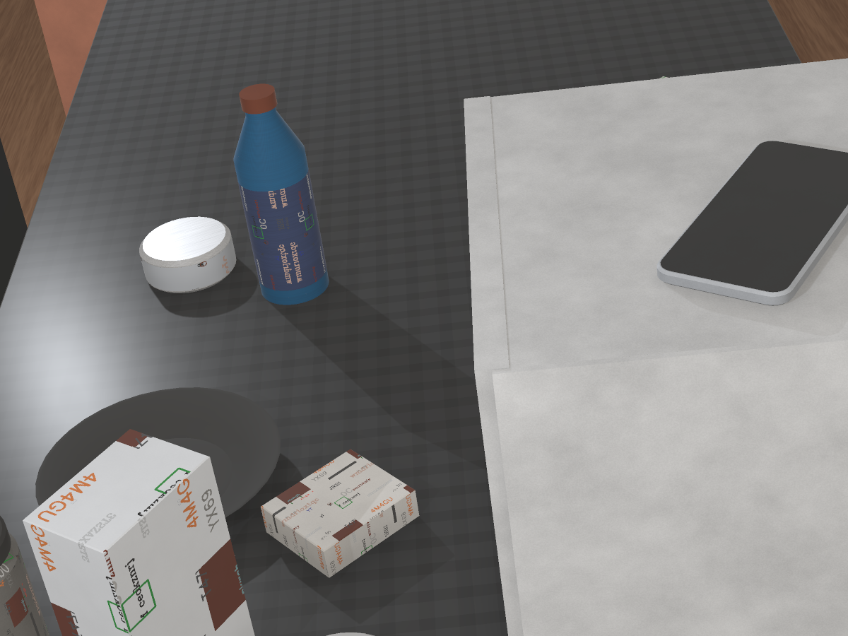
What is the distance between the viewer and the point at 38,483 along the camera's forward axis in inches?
47.20

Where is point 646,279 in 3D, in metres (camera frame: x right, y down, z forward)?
(0.117, -0.020, 0.835)

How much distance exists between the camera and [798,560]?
84.9 cm

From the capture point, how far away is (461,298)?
1382mm

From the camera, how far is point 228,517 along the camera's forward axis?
1.175 m

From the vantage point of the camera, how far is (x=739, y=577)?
2.810 feet

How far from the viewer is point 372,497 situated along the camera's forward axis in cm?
113.4

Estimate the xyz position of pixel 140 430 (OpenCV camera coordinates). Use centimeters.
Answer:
(-22.5, 8.9, 126.3)

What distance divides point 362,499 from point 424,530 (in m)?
0.050

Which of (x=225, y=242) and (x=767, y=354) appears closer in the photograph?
(x=767, y=354)

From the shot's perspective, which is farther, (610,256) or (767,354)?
(610,256)

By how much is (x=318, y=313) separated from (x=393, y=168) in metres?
0.258

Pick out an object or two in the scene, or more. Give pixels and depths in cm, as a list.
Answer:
- bottle [278, 203]: 135.0 cm
- can [187, 254]: 143.1 cm

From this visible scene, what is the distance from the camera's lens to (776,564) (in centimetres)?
85.1

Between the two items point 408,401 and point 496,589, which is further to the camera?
point 408,401

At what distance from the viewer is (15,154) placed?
3.140m

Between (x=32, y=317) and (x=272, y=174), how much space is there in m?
0.279

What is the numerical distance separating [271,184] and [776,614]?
63.1 centimetres
